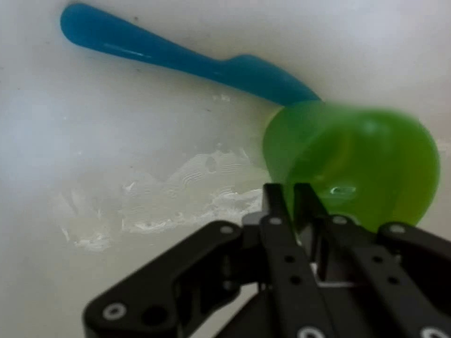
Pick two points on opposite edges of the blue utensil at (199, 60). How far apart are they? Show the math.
True size ≈ 16.2 cm
Edge pixels: (60, 18), (318, 97)
Size in pixels = sqrt((318 - 60)^2 + (97 - 18)^2) = 270 px
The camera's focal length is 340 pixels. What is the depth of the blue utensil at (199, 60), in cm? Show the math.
Distance from the camera = focal length * true size / size in pixels = 340 * 16.2 / 270 = 20.4 cm
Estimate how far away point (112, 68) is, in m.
0.207
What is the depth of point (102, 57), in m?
0.205
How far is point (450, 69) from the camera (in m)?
0.241
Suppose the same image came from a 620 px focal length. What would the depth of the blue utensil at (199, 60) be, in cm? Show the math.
Distance from the camera = focal length * true size / size in pixels = 620 * 16.2 / 270 = 37.2 cm
